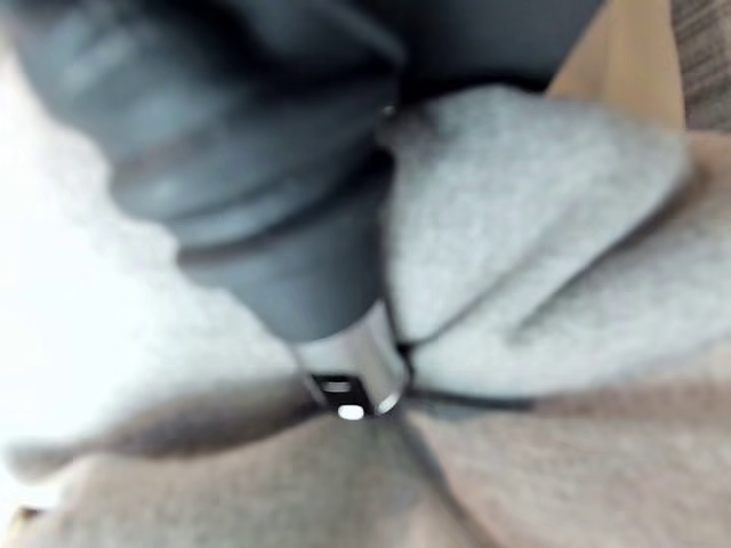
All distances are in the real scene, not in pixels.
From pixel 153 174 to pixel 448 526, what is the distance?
0.151 m

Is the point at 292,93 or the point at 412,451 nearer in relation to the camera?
the point at 292,93

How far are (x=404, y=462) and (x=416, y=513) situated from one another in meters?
0.017

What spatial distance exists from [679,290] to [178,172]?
0.496 ft

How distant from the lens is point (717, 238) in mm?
102

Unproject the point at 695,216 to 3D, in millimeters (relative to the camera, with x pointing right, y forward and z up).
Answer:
(108, 108, 22)

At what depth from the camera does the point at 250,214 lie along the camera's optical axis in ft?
0.316

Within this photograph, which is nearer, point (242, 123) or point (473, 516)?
point (242, 123)

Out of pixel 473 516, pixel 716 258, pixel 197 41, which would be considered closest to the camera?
pixel 197 41

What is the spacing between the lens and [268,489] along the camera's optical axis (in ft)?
0.363

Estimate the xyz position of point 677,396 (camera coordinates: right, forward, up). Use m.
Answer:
(0.108, 0.113, -0.037)

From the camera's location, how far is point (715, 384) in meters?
0.108

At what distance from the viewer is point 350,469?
123mm

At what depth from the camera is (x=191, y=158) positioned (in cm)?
8.8

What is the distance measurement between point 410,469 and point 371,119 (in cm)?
12.6

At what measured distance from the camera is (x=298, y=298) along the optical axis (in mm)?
109

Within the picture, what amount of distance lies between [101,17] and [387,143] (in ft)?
0.265

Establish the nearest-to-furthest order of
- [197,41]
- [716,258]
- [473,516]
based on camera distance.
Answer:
[197,41], [716,258], [473,516]

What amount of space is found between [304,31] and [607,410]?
0.487 feet

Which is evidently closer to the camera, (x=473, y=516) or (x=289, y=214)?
(x=289, y=214)

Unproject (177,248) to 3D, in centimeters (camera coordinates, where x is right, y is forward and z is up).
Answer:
(-5.6, 10.8, 1.2)

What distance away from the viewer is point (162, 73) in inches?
3.12

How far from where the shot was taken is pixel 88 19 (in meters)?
0.074
